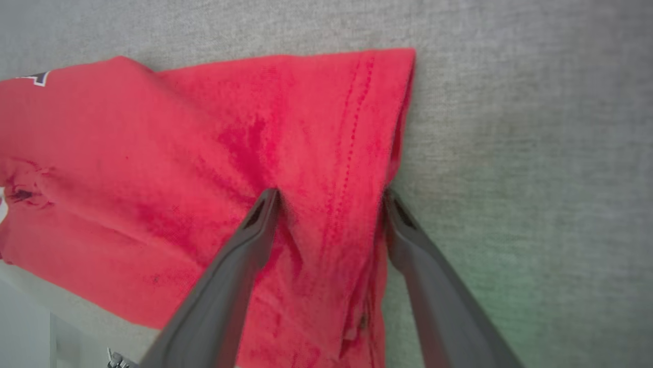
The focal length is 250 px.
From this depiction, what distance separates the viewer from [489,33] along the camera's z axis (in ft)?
0.261

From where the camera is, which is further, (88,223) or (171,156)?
(88,223)

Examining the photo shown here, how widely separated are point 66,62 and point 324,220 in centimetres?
22.6

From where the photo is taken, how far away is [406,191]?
9.0cm

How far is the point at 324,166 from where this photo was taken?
0.312 feet

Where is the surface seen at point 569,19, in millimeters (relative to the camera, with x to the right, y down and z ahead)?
(76, -49, 72)

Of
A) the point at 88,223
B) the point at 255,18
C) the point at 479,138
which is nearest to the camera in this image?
the point at 479,138

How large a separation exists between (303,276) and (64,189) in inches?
7.34

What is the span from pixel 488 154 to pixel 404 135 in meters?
0.028

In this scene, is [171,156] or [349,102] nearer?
[349,102]

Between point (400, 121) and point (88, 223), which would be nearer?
point (400, 121)

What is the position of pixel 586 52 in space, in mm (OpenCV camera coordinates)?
(80, -39, 71)

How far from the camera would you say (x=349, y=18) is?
0.095 metres

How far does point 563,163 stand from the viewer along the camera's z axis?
0.074m

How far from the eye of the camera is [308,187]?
0.098m

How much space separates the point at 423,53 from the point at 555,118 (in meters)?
0.046

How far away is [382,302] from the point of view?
0.320ft

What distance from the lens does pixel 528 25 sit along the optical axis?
0.249 ft

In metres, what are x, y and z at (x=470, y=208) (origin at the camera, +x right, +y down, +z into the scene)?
(0.050, 0.010, 0.084)

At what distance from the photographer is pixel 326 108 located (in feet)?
0.309

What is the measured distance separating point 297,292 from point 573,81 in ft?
0.399

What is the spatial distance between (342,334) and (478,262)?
0.058m

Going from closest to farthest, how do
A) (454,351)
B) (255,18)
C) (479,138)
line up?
(454,351) < (479,138) < (255,18)
